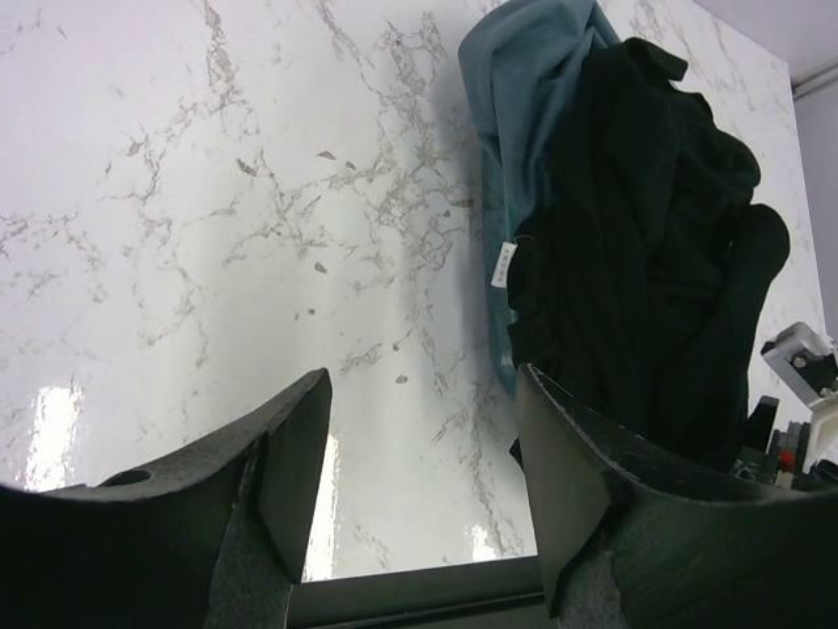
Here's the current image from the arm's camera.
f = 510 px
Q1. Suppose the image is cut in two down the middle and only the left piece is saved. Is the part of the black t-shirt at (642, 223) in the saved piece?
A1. no

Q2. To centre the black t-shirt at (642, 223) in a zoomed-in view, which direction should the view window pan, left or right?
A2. right

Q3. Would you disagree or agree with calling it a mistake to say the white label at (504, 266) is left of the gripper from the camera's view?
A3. agree

